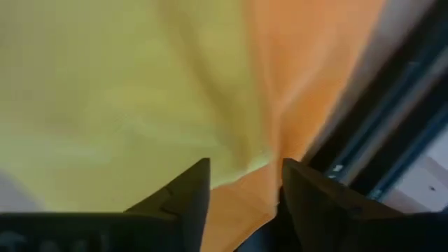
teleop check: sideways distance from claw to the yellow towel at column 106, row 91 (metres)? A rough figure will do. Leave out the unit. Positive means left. +0.08
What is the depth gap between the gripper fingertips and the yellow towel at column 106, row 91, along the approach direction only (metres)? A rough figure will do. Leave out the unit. 0.04
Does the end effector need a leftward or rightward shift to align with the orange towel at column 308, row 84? right
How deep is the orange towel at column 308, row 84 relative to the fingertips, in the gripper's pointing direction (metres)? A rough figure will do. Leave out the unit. 0.06
